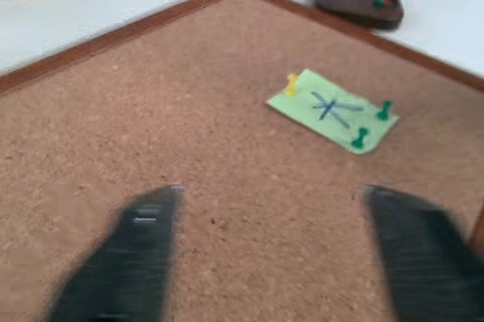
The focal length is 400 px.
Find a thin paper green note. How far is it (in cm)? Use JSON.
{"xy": [342, 116], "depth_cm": 25.8}
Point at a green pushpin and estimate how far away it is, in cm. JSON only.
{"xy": [358, 142], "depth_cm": 23.9}
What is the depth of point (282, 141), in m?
0.24
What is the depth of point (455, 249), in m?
0.07
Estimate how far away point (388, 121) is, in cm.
26.0
